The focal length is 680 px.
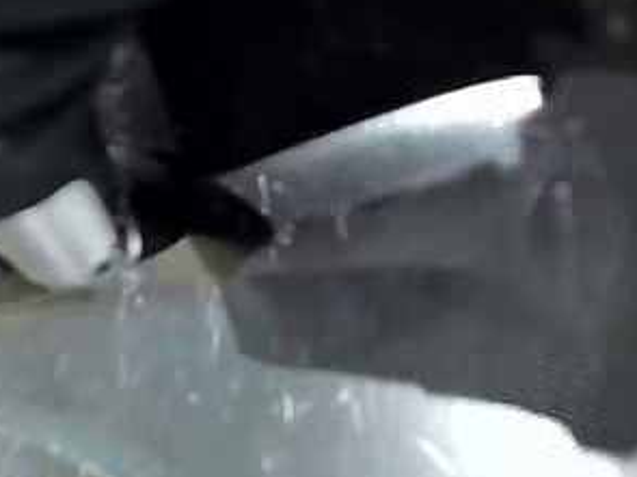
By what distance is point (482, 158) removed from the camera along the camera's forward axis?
0.485 ft

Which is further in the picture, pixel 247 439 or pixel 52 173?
pixel 247 439

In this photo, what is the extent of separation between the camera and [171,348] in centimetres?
16.6

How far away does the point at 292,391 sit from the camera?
148 millimetres

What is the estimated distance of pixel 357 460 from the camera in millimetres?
134

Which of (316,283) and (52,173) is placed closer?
(52,173)

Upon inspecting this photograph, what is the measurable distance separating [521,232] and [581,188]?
14mm

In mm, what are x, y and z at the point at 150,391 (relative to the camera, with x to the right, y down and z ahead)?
(-40, 36, 161)

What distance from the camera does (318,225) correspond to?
0.164 meters

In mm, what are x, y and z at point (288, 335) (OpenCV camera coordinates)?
(-7, 22, 155)

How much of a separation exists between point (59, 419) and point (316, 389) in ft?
0.215

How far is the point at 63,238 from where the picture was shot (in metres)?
0.120

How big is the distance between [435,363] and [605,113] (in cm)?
6.0

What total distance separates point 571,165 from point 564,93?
0.015 m

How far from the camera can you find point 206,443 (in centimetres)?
15.1

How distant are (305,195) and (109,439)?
0.240 feet

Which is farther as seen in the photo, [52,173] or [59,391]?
[59,391]

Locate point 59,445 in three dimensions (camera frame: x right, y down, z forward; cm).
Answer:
(-6.0, 4.8, 15.7)

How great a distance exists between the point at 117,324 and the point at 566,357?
108 millimetres

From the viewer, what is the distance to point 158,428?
156mm

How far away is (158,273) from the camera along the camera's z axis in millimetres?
178
